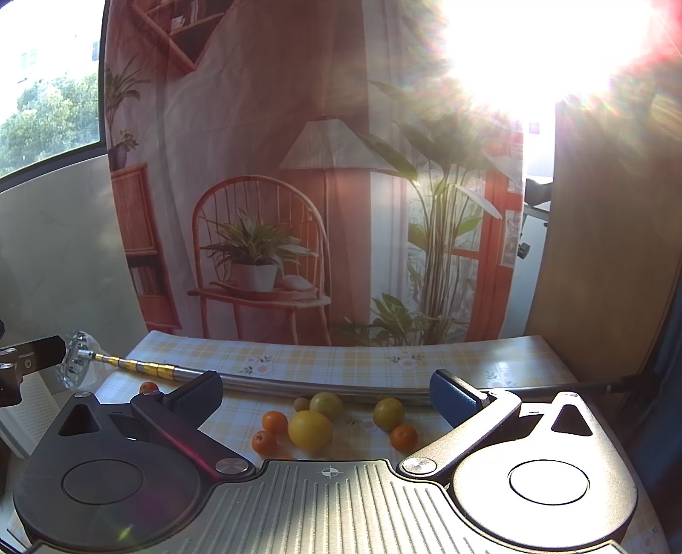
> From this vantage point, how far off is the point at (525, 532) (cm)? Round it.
3 cm or so.
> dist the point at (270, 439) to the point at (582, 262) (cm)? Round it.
Roughly 64 cm.
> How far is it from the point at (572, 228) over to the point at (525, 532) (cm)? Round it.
About 65 cm apart.
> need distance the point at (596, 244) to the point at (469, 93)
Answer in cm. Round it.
Straight line: 43 cm.
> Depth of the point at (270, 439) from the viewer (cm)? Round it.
Its depth is about 40 cm.
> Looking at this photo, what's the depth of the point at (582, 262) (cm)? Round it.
47 cm or so.
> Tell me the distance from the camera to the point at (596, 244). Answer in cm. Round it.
Around 43 cm.
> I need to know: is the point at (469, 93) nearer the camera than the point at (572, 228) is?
No
